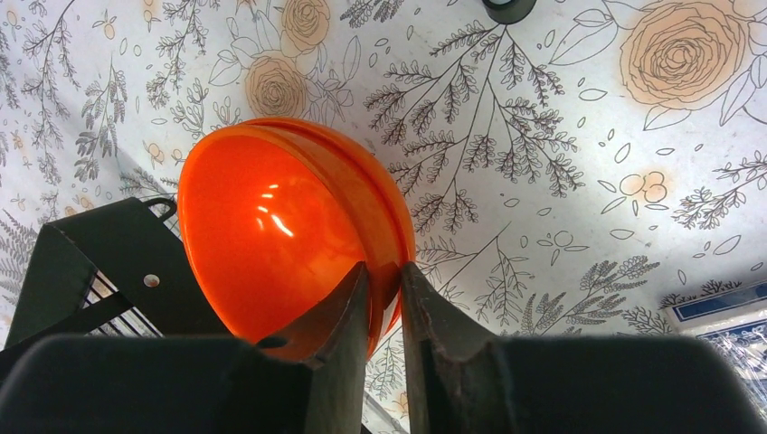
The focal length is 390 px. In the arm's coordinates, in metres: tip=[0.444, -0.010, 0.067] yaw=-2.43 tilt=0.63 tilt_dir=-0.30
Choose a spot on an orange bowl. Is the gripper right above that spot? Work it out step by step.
Orange bowl: at (280, 226)
Where the gripper would land: (385, 269)
Gap right in the picture ≈ -0.071 m
Gap up in the picture ≈ -0.002 m
Picture right, in the arm's axes = (cos(yaw), sin(yaw)) = (cos(-2.43), sin(-2.43)) = (-0.757, -0.653)
Picture up, in the arm's axes = (-sin(yaw), cos(yaw)) = (0.653, -0.757)
Move = gap right × picture right + gap up × picture up = -0.071 × (-0.757, -0.653) + (-0.002) × (0.653, -0.757) = (0.052, 0.048) m
Target = tip + move = (0.444, -0.010) + (0.052, 0.048) = (0.496, 0.038) m
Distance to move = √(0.052² + 0.048²) = 0.071 m
Lined up (within 0.02 m)? 0.071 ≥ 0.02, so no
